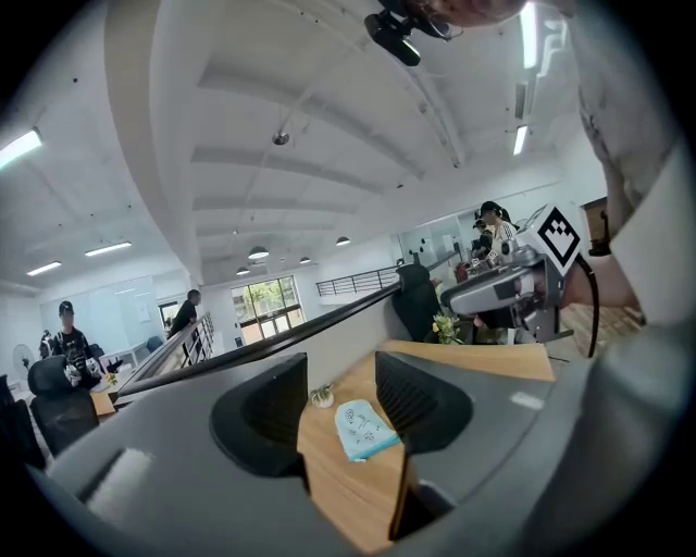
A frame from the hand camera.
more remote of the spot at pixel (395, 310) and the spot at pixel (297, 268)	the spot at pixel (297, 268)
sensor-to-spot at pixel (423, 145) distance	3.12 m
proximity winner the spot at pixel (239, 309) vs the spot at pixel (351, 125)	the spot at pixel (351, 125)
